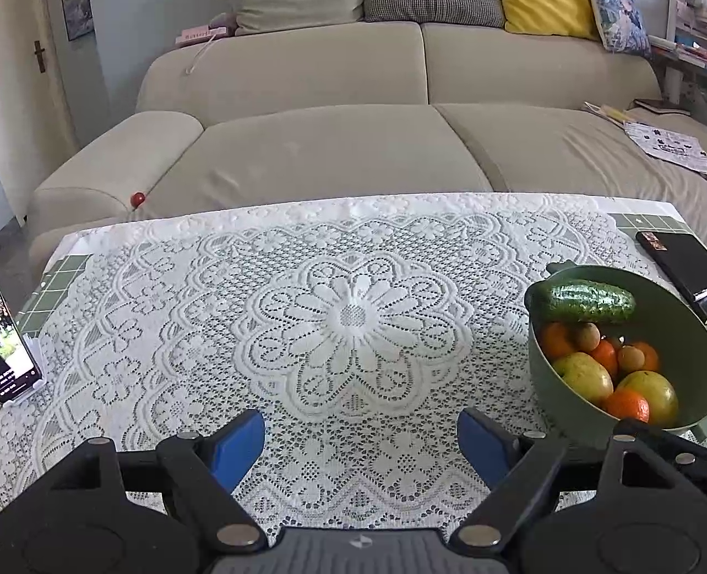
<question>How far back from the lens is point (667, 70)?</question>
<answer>114.9 centimeters</answer>
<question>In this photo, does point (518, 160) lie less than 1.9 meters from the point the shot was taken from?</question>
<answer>yes</answer>
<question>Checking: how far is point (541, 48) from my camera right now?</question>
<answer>114.5 centimeters</answer>
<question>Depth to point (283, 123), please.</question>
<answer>104.5 centimeters</answer>
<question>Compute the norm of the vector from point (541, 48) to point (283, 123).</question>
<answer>92.6 centimeters</answer>
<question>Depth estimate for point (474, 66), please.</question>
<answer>118.0 centimeters</answer>
